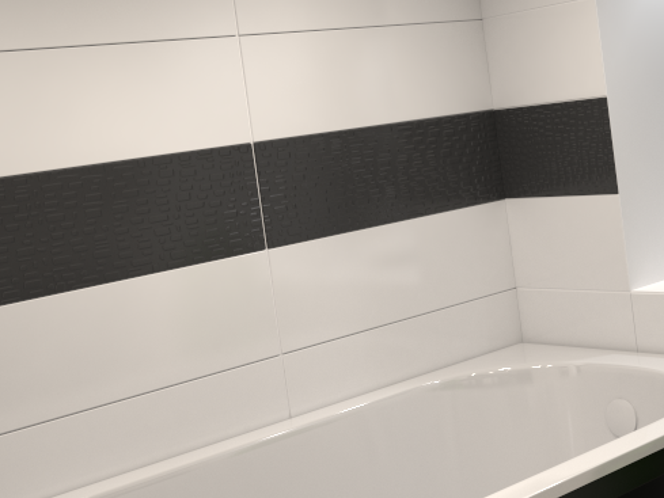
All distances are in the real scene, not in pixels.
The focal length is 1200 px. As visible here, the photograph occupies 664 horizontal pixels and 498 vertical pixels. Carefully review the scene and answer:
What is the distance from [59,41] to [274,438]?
111 cm

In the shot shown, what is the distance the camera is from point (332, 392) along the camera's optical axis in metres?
3.30

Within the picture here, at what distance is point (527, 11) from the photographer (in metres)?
3.49

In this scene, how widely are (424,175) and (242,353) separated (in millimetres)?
783

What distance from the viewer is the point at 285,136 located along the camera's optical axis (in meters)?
3.21

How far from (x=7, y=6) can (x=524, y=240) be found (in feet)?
5.55

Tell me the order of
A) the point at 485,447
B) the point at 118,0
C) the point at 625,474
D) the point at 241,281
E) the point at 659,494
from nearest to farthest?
1. the point at 625,474
2. the point at 659,494
3. the point at 118,0
4. the point at 241,281
5. the point at 485,447

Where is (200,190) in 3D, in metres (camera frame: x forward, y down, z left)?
(3.05, -0.15, 0.33)

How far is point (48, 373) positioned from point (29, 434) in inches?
5.5

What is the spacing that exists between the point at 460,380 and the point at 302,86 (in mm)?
946

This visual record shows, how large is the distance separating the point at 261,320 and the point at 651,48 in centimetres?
138

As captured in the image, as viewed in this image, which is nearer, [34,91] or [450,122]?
[34,91]

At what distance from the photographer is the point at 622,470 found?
8.27 ft

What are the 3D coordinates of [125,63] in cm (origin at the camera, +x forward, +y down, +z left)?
(292, -45, 49)

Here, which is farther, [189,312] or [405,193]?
[405,193]

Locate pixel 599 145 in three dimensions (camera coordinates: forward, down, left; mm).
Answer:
(3366, -292, -760)

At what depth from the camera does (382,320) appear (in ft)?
11.2

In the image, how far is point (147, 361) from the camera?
297 cm

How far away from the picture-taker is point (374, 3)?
3.39 metres

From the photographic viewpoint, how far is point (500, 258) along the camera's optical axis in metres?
3.69

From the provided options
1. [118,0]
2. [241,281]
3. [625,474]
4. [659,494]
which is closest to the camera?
[625,474]

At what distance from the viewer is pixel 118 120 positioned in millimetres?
2915

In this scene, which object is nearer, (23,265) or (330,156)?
(23,265)
